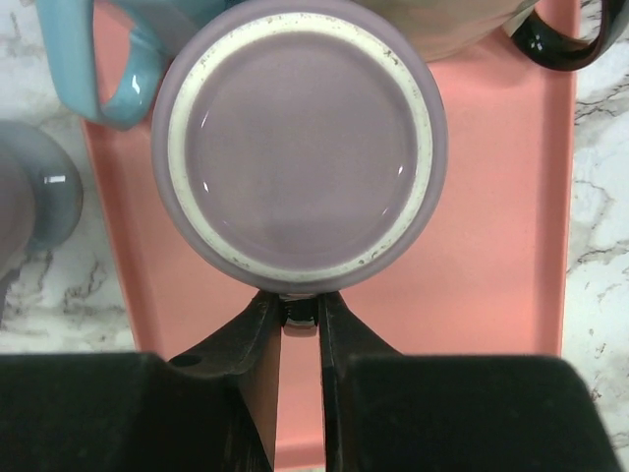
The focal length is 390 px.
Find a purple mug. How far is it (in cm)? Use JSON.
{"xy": [300, 147], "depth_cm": 10.3}
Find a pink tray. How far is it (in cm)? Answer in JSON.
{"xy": [491, 247], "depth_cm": 20.0}
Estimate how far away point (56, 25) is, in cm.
10.4
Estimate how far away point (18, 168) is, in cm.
15.7
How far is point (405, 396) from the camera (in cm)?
3.2
